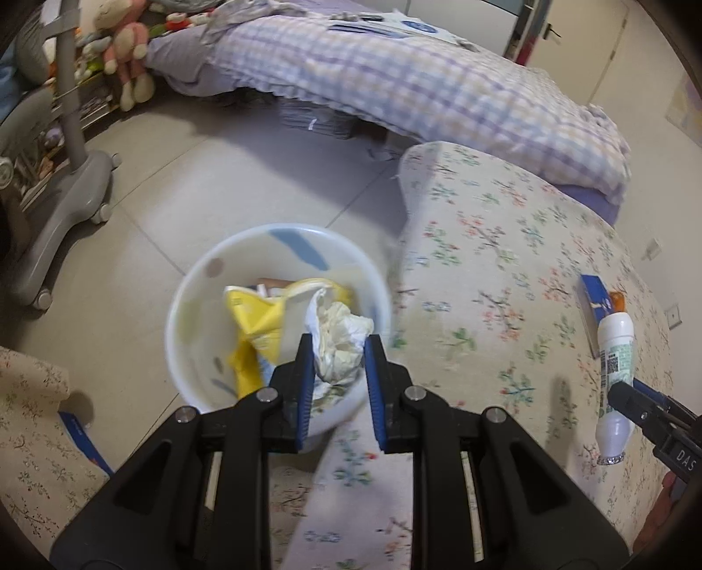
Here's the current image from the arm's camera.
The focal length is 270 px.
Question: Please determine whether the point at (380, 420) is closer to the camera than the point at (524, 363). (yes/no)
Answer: yes

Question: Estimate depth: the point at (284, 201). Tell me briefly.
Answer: Seen from the camera, the point at (284, 201) lies at a depth of 26.3 inches.

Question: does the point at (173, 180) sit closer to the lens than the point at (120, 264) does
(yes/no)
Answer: no

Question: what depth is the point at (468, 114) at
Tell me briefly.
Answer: In camera coordinates, the point at (468, 114) has a depth of 15.2 inches.

